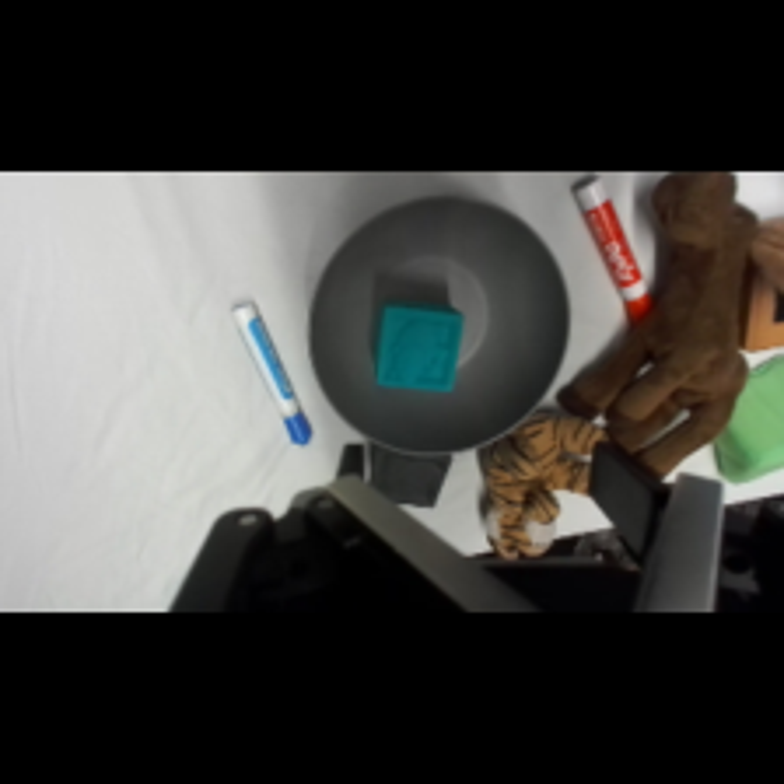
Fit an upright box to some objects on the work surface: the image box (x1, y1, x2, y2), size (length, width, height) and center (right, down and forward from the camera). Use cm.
1. brown plush toy: [560, 172, 756, 476]; [20.7, 11.2, 6.2]; [21.3, -3.9, 31.8] cm

